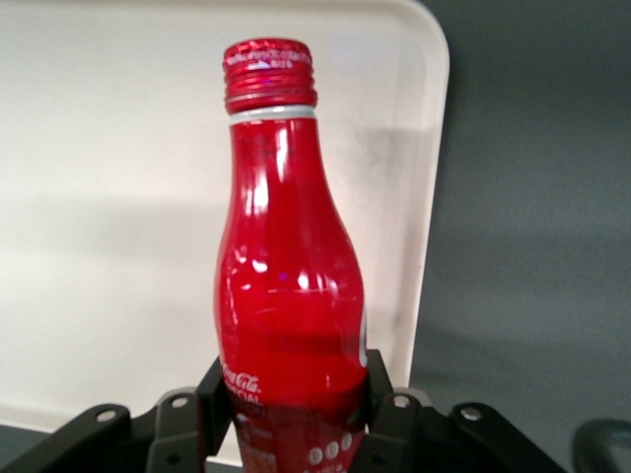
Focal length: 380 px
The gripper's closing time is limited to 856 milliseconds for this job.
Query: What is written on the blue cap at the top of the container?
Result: The cap is red, not blue.
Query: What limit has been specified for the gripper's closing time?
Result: 856 milliseconds.
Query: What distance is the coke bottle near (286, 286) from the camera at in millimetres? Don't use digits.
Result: Ninety-six millimetres
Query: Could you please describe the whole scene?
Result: A shiny red bottle with a red screw cap and white Coca-Cola lettering stands near the centre of the view. Black gripper fingers are positioned on either side of its lower part. Behind it, a cream-coloured tray with rounded corners rests on a dark grey surface.
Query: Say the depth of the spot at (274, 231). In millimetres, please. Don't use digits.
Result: Ninety-six millimetres
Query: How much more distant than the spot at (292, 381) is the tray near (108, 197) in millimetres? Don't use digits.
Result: One hundred twenty-nine millimetres
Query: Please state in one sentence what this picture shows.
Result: The picture shows a red Coca-Cola bottle between the black fingers of a gripper, with a pale tray on a dark grey surface behind it.
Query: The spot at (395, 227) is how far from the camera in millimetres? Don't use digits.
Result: Two hundred thirteen millimetres
